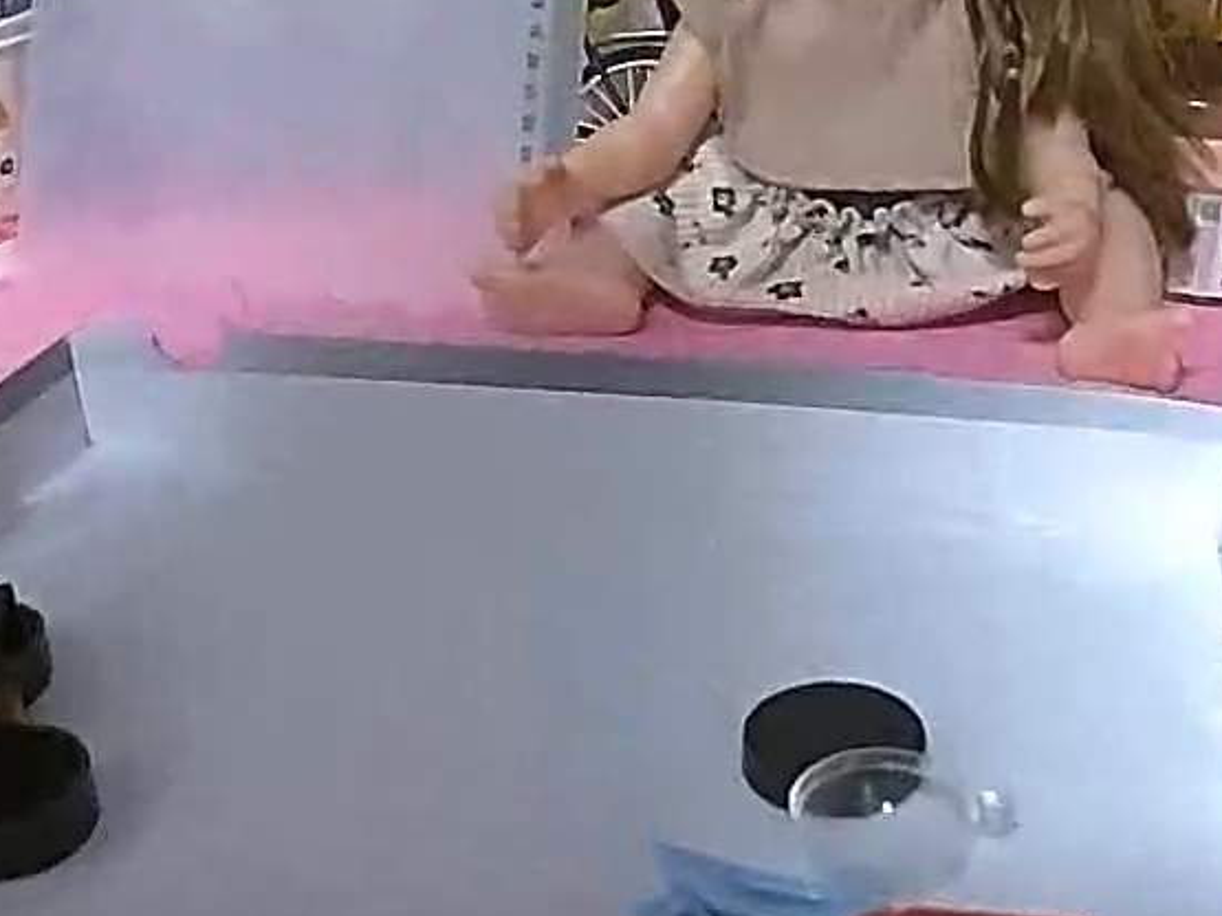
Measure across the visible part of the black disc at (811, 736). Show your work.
Actual size: about 3.3 cm
Edge pixels: (742, 763), (905, 702)
Size in the image = sqrt((905 - 742)^2 + (763 - 702)^2) = 174 px
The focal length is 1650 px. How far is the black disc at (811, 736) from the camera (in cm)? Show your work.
Depth = focal length * actual size / size in the image = 1650 * 3.3 / 174 = 31.3 cm
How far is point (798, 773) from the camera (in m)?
0.293
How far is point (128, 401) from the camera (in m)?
0.407
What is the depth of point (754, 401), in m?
0.382
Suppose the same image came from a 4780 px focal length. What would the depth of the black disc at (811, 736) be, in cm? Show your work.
Depth = focal length * actual size / size in the image = 4780 * 3.3 / 174 = 90.7 cm
